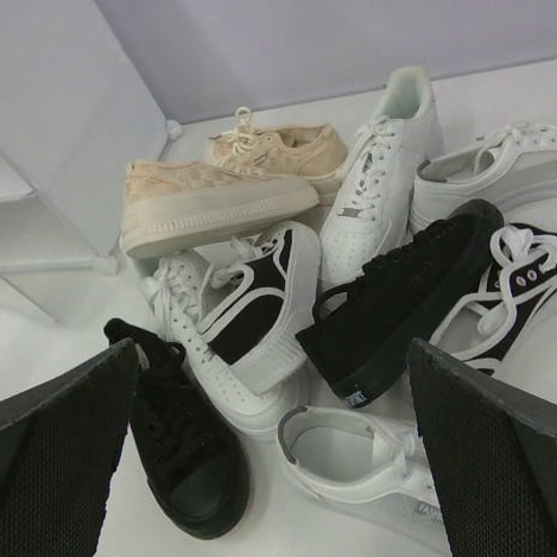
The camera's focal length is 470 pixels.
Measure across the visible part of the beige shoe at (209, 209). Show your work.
True size ~ 17.9 cm
Edges: (124, 208), (297, 212)
Size in the image = sqrt((297 - 124)**2 + (212 - 208)**2) = 173 px
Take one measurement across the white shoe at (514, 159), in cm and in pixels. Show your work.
True size ~ 8.4 cm
Edges: (504, 127), (527, 202)
Size in the image = sqrt((527 - 504)**2 + (202 - 127)**2) = 78 px
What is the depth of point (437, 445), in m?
0.119
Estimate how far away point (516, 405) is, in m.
0.089
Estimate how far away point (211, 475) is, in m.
0.397
